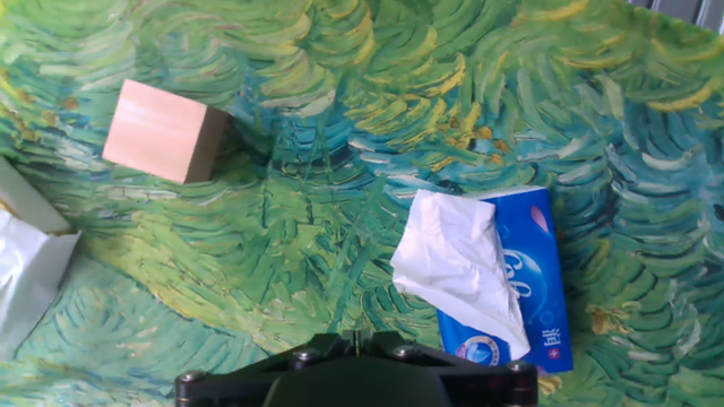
Find the depth of the point at (229, 196). 16.5 inches
In the actual world, the point at (652, 33) is how far from the point at (309, 181)? 11.9 inches
Calculate the distance from the point at (218, 25) to the point at (256, 232). 6.7 inches
What's the camera's distance to the point at (516, 18)? 16.3 inches
Roughly how far is the point at (516, 18) from the point at (174, 237) in the actual scene? 13.0 inches
Is the separation between the point at (309, 181) and the camera under 8 inches? Yes or no? no
